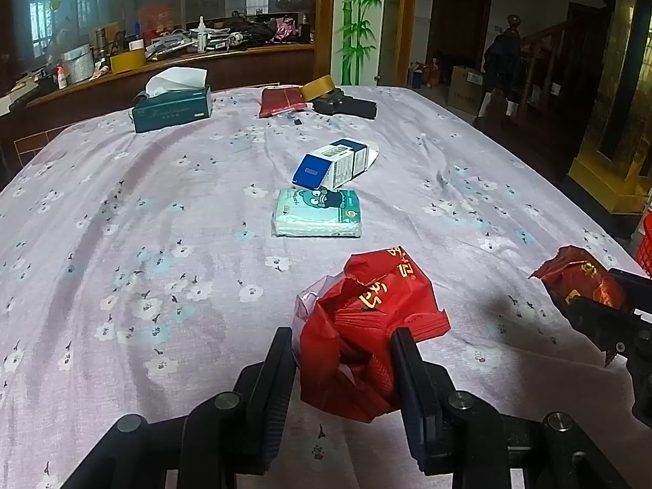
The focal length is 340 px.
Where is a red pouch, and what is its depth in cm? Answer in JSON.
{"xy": [279, 101], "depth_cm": 58.1}
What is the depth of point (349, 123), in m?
0.535
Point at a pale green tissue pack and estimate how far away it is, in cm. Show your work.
Location: (302, 214)
Edges: (274, 212), (359, 212)
Size in pixels = 359 - 274 = 85 px
Actual size ~ 7.4 cm
Distance = focal length * actual size / size in pixels = 340 * 7.4 / 85 = 29.6 cm
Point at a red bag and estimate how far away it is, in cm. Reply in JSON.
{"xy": [381, 292], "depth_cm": 13.3}
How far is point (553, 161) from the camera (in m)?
2.116
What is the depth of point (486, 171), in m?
0.419
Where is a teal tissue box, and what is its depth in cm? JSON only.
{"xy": [170, 108], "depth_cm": 49.3}
